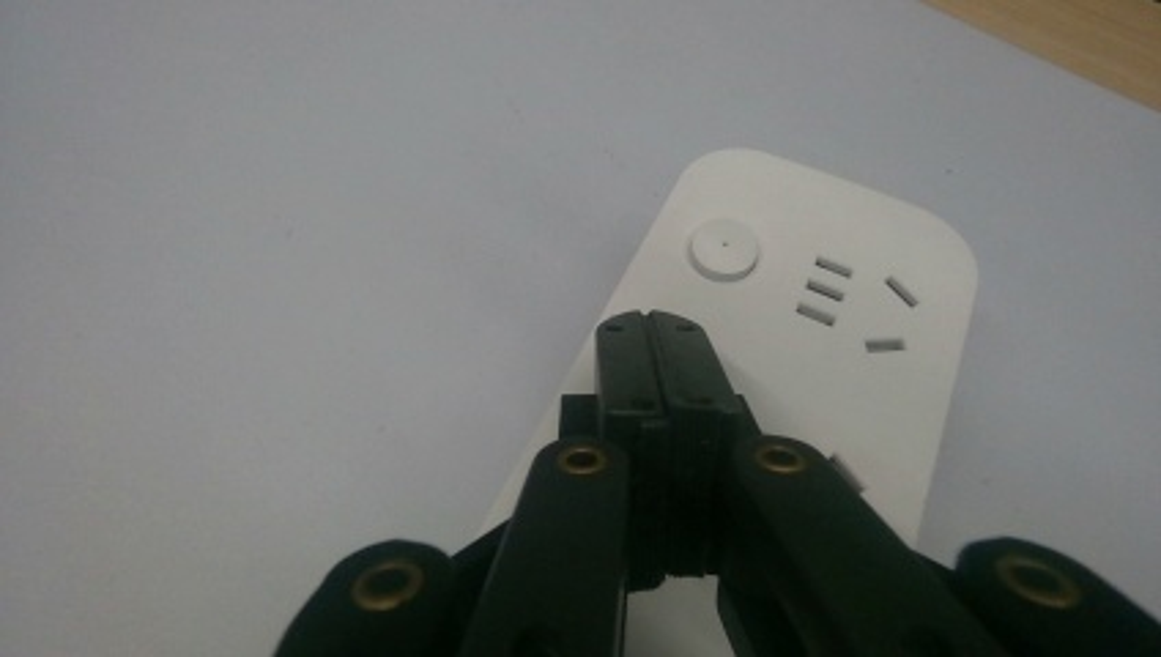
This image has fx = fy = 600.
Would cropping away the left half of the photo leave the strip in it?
yes
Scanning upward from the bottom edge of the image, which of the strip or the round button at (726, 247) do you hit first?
the strip
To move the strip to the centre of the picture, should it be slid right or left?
left
